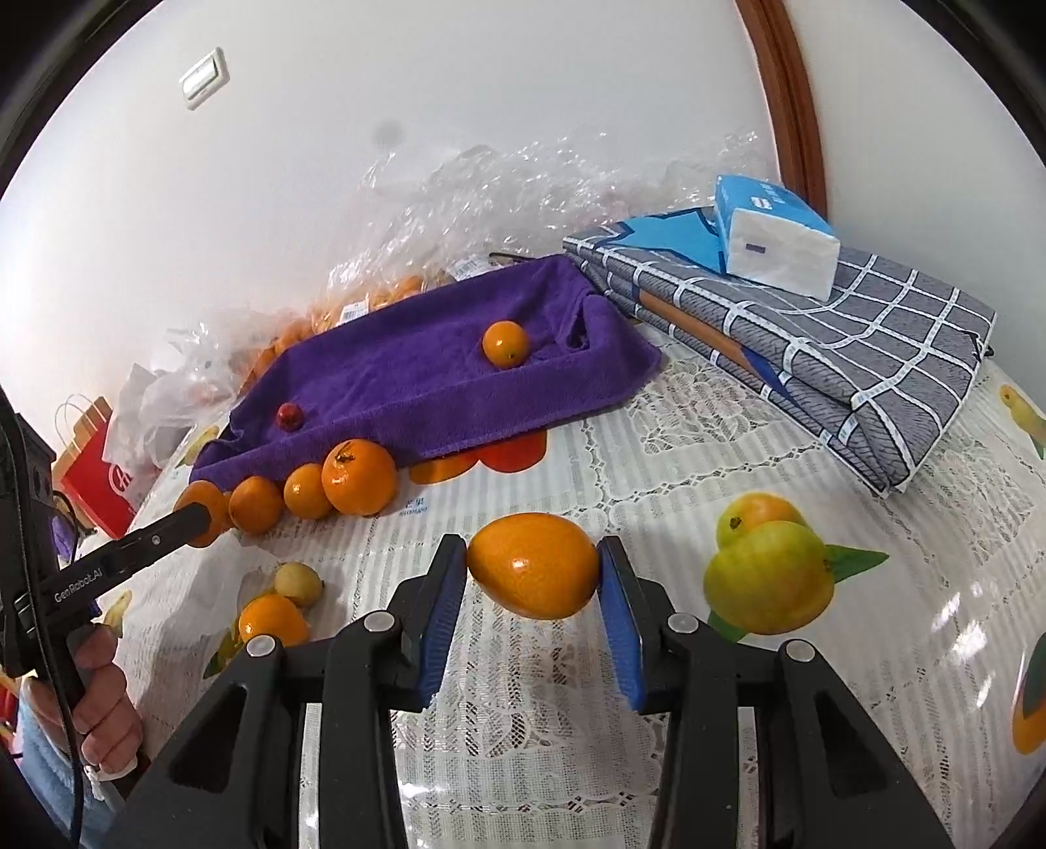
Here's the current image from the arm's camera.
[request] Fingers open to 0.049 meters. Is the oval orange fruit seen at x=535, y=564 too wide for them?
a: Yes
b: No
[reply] b
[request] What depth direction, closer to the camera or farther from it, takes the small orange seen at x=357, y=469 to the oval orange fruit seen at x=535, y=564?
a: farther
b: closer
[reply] b
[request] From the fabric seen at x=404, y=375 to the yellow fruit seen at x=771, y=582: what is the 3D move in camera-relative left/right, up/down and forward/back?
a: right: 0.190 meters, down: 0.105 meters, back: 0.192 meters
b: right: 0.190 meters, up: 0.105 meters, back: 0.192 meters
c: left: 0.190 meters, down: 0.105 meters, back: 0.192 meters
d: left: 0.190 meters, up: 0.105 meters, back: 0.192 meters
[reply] a
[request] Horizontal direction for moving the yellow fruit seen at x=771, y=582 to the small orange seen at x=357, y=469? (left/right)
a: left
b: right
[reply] a
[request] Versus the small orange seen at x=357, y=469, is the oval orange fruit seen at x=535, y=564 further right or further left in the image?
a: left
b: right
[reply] b
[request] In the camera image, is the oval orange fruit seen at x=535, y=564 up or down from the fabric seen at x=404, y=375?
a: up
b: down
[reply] b
